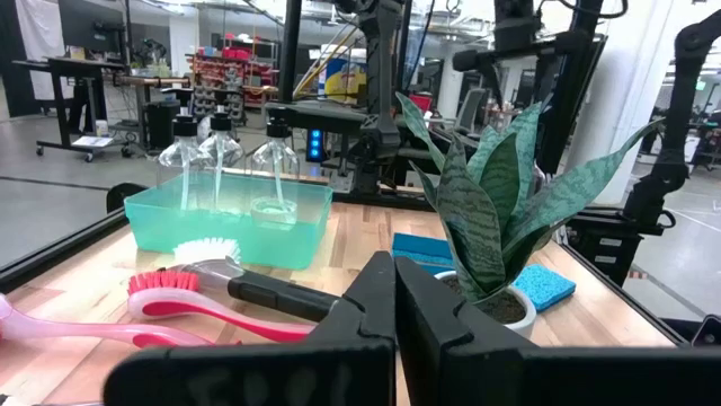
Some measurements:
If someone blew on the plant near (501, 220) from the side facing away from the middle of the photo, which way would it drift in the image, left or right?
left

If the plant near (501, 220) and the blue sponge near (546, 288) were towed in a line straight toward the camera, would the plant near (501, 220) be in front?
yes

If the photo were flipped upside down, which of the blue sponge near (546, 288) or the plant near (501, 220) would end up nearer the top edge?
the blue sponge

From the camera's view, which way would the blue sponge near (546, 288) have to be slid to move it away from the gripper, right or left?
right

